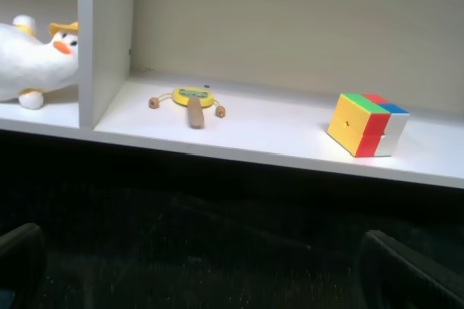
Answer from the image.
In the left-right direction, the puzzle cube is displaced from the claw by 0.157 meters right.
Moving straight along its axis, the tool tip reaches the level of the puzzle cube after 0.212 meters.
